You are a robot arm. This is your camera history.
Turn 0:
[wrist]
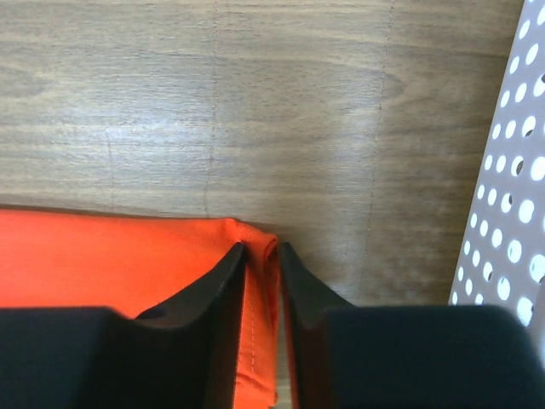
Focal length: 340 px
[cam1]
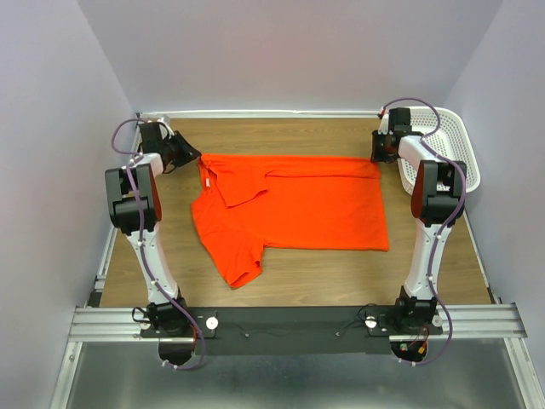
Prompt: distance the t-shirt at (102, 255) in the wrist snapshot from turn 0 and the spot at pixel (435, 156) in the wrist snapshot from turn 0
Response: about 15.8 cm

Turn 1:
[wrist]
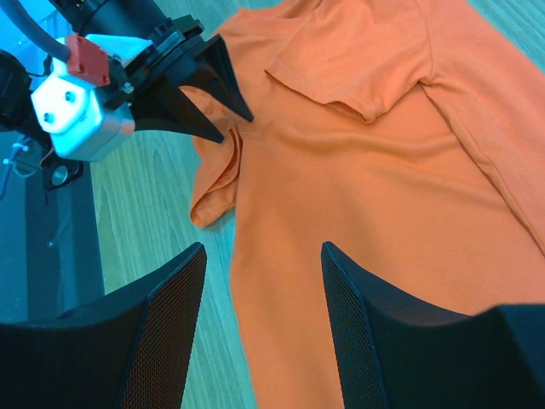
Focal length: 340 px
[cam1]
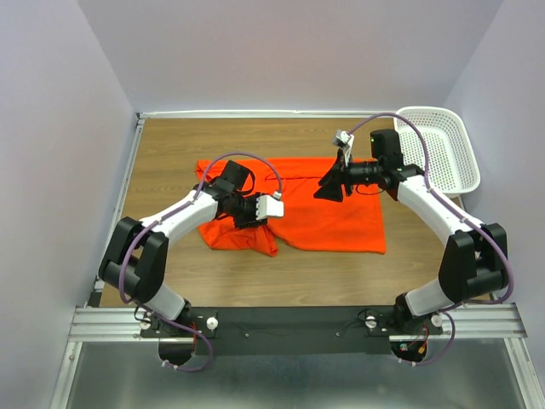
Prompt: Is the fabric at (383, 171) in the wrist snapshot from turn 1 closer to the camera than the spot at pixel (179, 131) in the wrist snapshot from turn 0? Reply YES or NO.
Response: NO

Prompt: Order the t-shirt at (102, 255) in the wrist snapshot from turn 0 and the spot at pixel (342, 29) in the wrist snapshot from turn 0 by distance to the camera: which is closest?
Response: the spot at pixel (342, 29) in the wrist snapshot from turn 0

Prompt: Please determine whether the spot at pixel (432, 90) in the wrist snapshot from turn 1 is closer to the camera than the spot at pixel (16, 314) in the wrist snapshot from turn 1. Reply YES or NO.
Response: YES

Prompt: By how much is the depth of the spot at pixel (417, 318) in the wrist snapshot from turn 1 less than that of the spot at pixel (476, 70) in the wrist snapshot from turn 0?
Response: 6.5 cm

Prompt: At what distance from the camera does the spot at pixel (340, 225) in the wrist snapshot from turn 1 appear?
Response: about 32.7 cm

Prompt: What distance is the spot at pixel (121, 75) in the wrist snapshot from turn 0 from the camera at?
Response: about 14.5 cm

